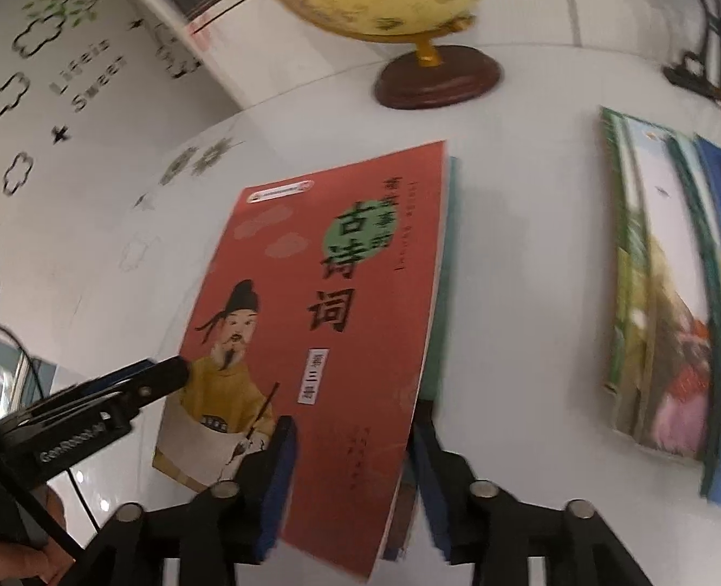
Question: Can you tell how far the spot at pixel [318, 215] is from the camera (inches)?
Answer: 8.1 inches

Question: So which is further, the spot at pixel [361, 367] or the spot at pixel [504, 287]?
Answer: the spot at pixel [504, 287]

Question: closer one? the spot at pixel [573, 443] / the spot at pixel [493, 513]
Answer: the spot at pixel [493, 513]

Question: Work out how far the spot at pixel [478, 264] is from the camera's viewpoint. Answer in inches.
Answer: 7.1 inches

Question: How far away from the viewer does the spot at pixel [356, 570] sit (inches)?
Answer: 3.9 inches

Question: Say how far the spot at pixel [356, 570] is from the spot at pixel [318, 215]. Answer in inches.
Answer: 7.6 inches

